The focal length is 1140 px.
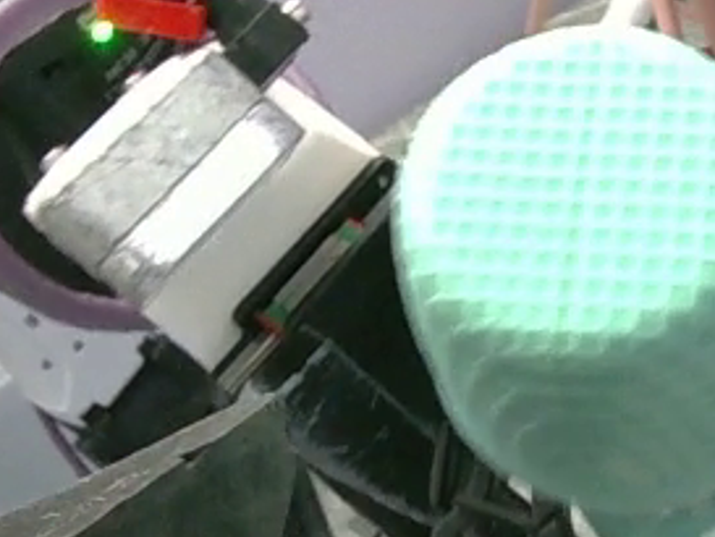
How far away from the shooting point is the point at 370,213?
0.254m

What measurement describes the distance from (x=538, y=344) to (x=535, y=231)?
0.48 inches

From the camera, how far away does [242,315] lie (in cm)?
25.1

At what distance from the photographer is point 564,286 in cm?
11.8

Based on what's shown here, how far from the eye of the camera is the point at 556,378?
0.391ft

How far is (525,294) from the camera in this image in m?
0.119

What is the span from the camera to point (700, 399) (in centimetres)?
12.4

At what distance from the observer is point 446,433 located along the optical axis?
250 mm

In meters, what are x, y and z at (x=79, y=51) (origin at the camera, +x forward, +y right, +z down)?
(0.266, -0.057, -0.046)

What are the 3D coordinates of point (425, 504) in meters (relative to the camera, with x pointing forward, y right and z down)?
(0.250, 0.015, 0.051)

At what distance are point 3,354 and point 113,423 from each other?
76mm

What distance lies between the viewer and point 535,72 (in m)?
0.127

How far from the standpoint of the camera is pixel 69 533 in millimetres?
104

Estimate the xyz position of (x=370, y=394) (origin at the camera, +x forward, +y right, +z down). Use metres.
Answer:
(0.243, 0.004, 0.026)
